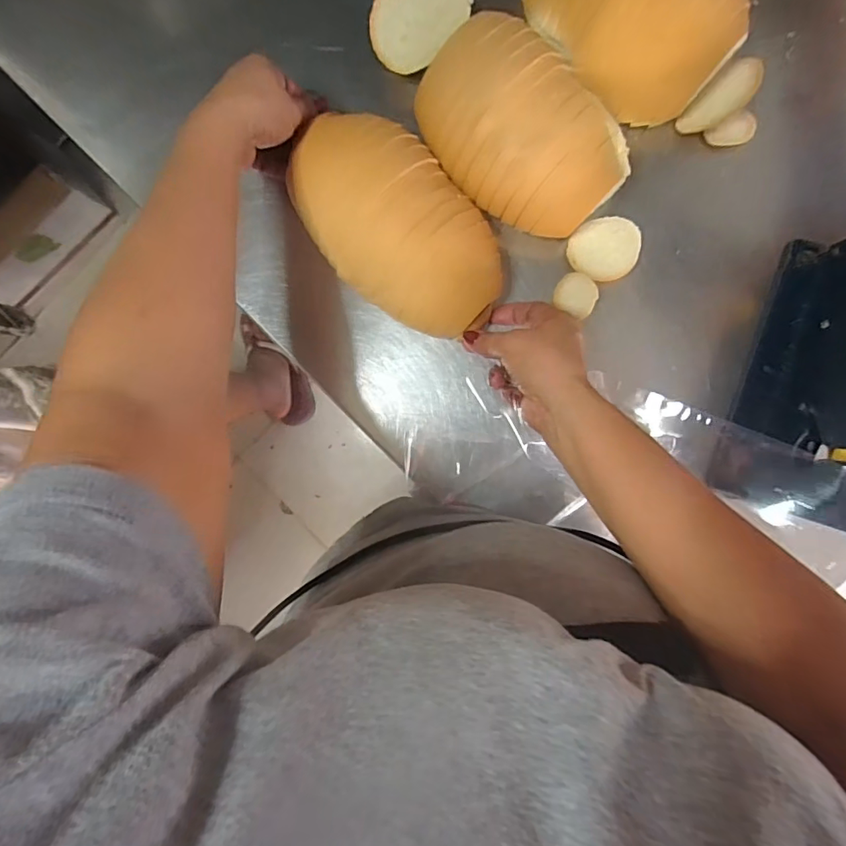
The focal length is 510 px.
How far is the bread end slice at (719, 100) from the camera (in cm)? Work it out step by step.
Opposite edges: (757, 57), (683, 134)
Real span ≈ 8.5 cm
Span in the image = sqrt((757 - 683)^2 + (134 - 57)^2) = 107 px
Depth = focal length * real span / span in the image = 510 * 8.5 / 107 = 40.5 cm
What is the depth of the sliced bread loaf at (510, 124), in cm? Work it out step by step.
Opposite edges: (438, 51), (596, 209)
Real span ≈ 17.3 cm
Span in the image = sqrt((596 - 438)^2 + (209 - 51)^2) = 223 px
Depth = focal length * real span / span in the image = 510 * 17.3 / 223 = 39.6 cm
